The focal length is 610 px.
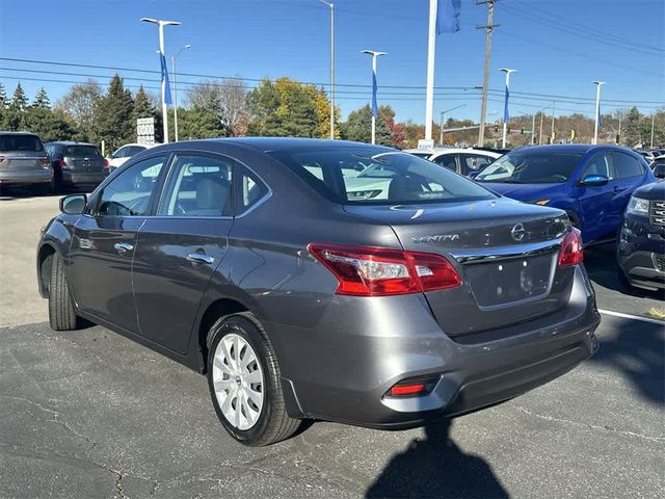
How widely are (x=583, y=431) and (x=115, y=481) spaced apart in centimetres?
249

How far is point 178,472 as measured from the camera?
118 inches

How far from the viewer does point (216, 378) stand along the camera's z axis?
3365 mm

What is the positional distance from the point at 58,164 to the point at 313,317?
19.8m

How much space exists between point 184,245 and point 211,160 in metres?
0.57

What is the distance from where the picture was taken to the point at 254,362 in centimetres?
310

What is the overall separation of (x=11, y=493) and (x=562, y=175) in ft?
23.9

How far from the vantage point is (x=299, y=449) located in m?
3.22

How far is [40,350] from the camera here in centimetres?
481

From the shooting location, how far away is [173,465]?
3.07m

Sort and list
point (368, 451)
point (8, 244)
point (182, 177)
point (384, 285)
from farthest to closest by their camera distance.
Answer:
1. point (8, 244)
2. point (182, 177)
3. point (368, 451)
4. point (384, 285)

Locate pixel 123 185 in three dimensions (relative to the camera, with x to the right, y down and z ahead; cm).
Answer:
(-155, -47, 450)

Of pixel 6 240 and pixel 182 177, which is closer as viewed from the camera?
pixel 182 177

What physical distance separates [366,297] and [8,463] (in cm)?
203

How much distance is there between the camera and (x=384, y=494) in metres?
2.80

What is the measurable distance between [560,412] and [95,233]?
3374 millimetres

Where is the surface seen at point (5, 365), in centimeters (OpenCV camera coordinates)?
(-240, 85, 448)

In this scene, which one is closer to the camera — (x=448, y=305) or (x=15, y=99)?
(x=448, y=305)

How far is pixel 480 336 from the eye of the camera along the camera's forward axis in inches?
110

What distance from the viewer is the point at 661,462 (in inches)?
121

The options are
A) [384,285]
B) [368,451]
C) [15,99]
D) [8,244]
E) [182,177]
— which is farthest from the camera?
[15,99]

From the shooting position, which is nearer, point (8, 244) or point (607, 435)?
point (607, 435)

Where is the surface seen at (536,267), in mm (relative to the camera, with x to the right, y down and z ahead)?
(1029, 92, 3072)
